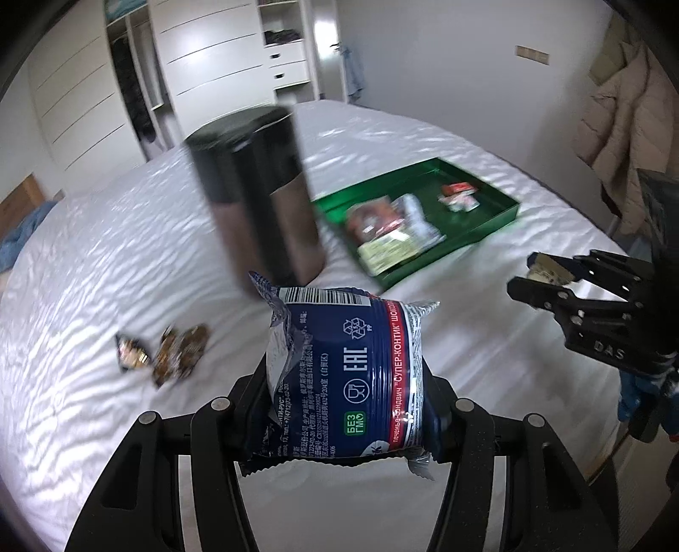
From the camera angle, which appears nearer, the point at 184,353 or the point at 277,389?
the point at 277,389

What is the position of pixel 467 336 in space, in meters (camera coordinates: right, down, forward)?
(0.139, 0.054, 0.256)

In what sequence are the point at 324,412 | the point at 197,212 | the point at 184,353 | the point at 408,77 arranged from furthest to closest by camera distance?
the point at 408,77 → the point at 197,212 → the point at 184,353 → the point at 324,412

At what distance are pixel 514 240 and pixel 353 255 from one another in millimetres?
257

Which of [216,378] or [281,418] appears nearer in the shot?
[281,418]

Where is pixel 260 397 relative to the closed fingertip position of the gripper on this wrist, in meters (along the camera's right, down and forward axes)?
(-0.026, 0.002, -0.053)

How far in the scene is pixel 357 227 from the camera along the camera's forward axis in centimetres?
34.1

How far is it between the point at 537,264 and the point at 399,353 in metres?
0.18

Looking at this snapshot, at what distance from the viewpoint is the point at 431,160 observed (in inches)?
19.47

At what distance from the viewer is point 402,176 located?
48.5cm

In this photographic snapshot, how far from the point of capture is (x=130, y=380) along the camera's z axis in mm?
270

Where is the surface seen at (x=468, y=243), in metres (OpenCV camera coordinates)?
(0.188, -0.063, 0.345)

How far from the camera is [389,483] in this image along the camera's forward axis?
0.18 meters

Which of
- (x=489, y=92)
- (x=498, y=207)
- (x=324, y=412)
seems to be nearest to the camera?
(x=324, y=412)

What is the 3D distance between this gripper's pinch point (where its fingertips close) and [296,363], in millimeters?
57

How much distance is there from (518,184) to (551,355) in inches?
17.14

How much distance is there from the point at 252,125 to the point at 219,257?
0.903 ft

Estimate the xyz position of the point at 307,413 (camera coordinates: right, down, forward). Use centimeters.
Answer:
(-1.0, 3.8, 7.2)

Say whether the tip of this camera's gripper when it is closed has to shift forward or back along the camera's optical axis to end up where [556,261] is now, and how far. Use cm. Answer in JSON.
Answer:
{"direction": "forward", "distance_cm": 2.9}

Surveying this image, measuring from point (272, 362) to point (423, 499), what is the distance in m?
0.21

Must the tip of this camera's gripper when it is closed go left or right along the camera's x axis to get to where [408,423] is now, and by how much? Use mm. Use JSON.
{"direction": "right", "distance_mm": 21}

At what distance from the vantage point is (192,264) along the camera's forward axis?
0.41 metres

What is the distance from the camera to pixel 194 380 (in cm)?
27.1

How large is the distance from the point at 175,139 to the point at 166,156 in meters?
1.07

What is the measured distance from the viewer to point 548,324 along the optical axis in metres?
0.24

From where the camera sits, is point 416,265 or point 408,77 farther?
point 408,77

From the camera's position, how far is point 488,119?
1447 mm
